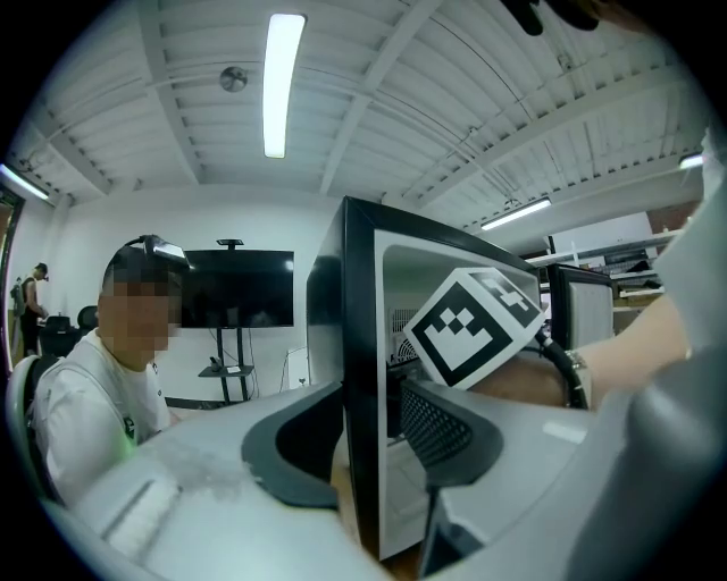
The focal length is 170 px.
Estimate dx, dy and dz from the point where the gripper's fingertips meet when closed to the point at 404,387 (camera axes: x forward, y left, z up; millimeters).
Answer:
(-18, -13, -1)

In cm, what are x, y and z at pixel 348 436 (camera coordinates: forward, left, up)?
(10.5, 1.6, -10.5)

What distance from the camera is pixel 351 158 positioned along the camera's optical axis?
1719mm

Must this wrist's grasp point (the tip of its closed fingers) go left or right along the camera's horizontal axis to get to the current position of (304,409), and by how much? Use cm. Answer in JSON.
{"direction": "left", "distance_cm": 3.5}

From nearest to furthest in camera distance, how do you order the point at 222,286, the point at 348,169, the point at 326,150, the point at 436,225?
the point at 436,225
the point at 222,286
the point at 326,150
the point at 348,169

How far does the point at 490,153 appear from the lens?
1365 mm

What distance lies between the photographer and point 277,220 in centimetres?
187.9

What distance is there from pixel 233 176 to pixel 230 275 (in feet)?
4.997

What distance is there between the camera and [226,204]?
5.316 ft

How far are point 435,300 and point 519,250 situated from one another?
458.0 centimetres

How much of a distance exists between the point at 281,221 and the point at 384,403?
2327 mm

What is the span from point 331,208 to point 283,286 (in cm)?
136.1

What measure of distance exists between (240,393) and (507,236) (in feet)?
16.960

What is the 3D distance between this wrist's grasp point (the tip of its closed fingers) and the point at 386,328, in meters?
0.242

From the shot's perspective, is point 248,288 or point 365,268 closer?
point 365,268

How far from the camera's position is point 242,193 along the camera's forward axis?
170.7 cm

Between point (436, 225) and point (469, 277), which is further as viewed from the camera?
point (436, 225)

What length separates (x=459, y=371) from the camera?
97 mm

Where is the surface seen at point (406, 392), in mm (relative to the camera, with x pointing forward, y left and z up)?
(92, -21, -57)

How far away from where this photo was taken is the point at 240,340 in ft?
4.795

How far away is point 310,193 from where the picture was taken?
2.081 m

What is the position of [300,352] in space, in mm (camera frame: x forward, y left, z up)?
(1507, 650, -538)

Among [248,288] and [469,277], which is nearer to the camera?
[469,277]

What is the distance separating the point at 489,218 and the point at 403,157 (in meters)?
2.303

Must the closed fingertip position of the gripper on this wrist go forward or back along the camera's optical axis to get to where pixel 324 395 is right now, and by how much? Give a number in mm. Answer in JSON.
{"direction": "back", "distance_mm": 32}

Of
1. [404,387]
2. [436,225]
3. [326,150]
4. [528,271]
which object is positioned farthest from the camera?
[326,150]

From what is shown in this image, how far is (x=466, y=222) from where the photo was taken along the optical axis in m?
3.159
